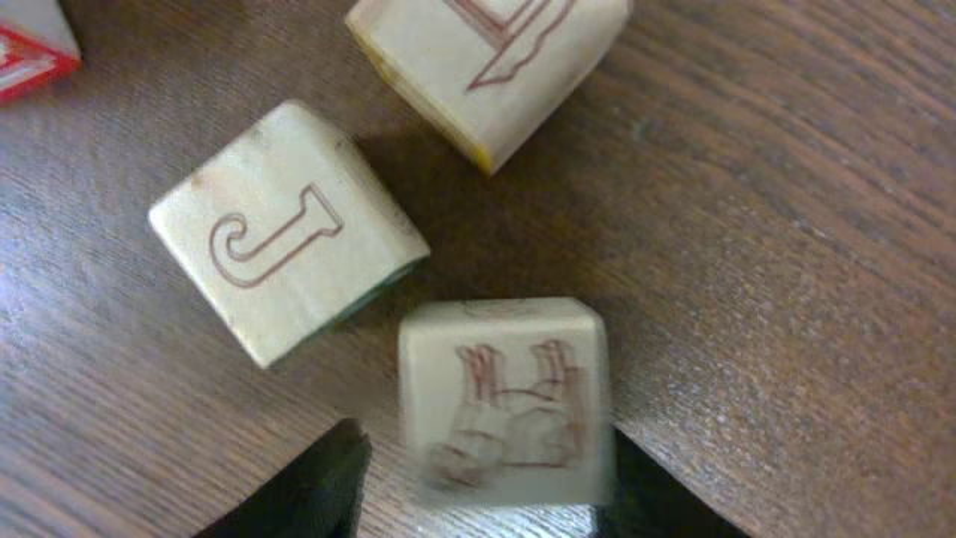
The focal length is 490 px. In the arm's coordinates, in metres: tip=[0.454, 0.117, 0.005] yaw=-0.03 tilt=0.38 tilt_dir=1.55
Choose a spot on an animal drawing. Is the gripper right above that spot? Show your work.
Animal drawing: at (508, 396)
Where the gripper would land: (472, 445)
Offset right in the image ≈ 0.006 m
Offset up in the image ≈ 0.016 m
Image right, in the arm's axes = (cos(yaw), sin(yaw)) = (cos(-0.03), sin(-0.03)) = (1.000, -0.030)
Image up, in the arm's axes = (-sin(yaw), cos(yaw)) = (0.030, 1.000)
Move = offset right · image right + offset up · image up = 0.006 · (1.000, -0.030) + 0.016 · (0.030, 1.000) = (0.006, 0.016) m
New position = tip + move = (0.454, 0.117) + (0.006, 0.016) = (0.460, 0.133) m
Distance to move = √(0.006² + 0.016²) = 0.017 m
Lined up (within 0.02 m)? 0.017 < 0.02, so yes
